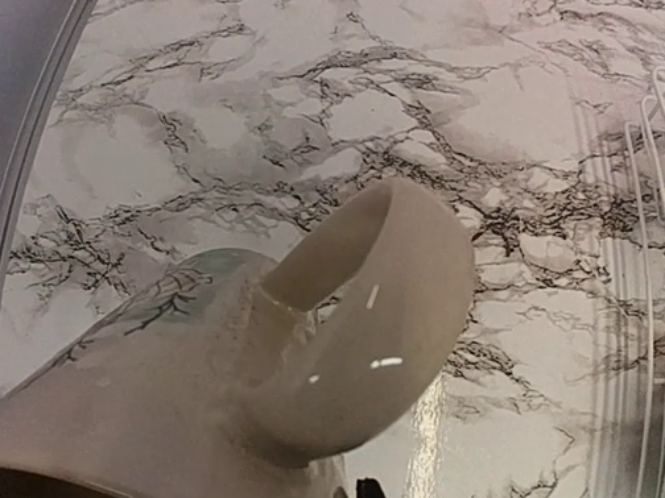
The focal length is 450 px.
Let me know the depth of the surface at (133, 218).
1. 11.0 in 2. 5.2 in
1
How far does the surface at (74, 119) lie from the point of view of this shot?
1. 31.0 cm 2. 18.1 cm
1
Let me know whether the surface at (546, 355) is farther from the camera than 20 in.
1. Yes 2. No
2
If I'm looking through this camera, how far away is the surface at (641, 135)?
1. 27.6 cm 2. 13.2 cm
1
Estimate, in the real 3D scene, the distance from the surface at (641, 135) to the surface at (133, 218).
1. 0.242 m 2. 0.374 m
2
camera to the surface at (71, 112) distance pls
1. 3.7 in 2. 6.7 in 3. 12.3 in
3
